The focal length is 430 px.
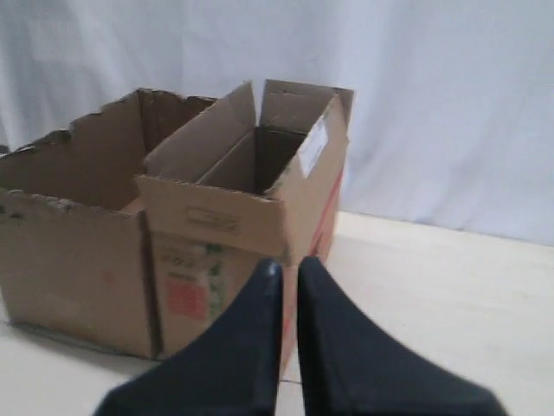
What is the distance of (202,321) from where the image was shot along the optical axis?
16.62 inches

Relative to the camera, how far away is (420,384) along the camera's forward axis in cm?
5.8

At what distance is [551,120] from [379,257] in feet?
0.95

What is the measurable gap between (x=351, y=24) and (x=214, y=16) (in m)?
0.20

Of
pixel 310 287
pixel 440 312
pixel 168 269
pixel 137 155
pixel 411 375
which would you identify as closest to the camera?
pixel 411 375

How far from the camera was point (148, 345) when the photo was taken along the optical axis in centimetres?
45.7

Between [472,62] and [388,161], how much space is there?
0.18 m

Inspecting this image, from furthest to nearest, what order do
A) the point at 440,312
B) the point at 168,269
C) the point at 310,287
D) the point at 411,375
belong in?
1. the point at 440,312
2. the point at 168,269
3. the point at 310,287
4. the point at 411,375

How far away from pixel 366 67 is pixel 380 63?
0.063 feet

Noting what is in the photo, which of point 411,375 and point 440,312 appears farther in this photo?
point 440,312

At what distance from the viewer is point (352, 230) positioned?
2.229 ft

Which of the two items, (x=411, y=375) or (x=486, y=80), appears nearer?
(x=411, y=375)

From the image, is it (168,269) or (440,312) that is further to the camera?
(440,312)

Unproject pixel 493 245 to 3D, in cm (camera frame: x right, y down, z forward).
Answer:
(33.2, 8.4, 65.5)

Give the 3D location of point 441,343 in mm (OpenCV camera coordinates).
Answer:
(191, 177, 497)

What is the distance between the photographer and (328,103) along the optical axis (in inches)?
21.64

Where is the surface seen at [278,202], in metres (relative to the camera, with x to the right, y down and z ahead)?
(0.002, 0.009, 0.327)

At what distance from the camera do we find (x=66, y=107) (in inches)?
30.54

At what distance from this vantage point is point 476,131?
601mm

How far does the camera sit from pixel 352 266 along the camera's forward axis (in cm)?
60.8

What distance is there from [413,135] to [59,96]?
61.1 cm

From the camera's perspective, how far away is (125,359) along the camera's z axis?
1.540 ft

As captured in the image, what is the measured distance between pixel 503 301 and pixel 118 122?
585mm
